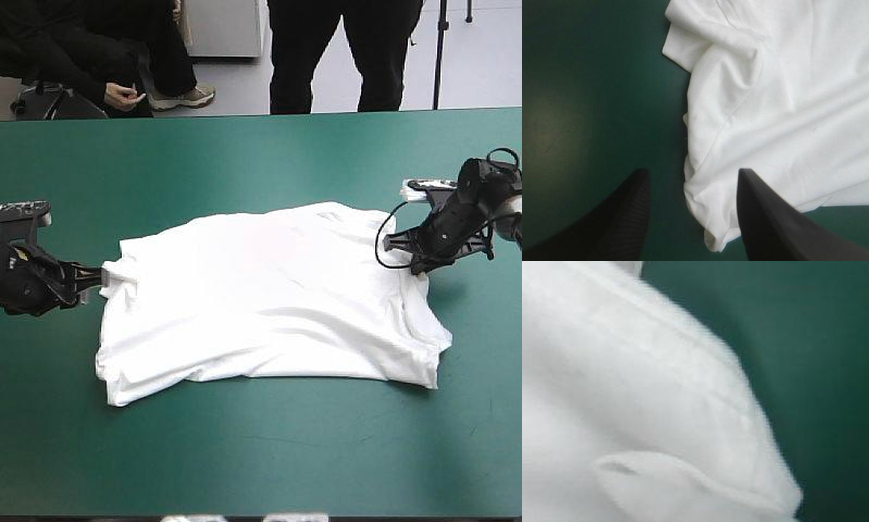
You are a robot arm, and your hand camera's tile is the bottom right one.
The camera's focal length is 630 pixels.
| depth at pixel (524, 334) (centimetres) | 13 |
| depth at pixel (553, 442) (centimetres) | 13 |
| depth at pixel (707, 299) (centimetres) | 12 |
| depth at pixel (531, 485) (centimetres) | 13 |
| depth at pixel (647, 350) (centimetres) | 12 |
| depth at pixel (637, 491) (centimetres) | 13 |
